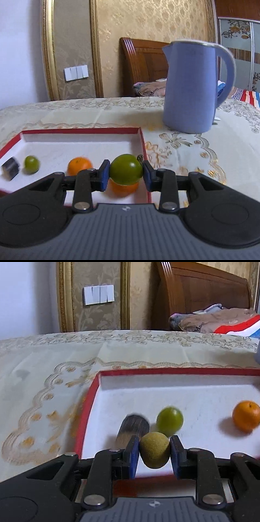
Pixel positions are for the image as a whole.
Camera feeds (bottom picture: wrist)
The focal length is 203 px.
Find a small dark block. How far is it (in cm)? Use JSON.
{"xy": [133, 428], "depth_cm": 21.1}
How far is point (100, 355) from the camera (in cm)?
44.2
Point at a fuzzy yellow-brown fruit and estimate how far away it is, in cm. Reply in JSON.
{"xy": [155, 450], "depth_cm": 13.2}
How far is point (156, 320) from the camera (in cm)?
124.8
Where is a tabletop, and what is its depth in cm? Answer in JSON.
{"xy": [21, 374], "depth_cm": 36.6}
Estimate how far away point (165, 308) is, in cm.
117.2
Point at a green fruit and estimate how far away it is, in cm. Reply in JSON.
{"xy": [169, 421], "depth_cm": 23.8}
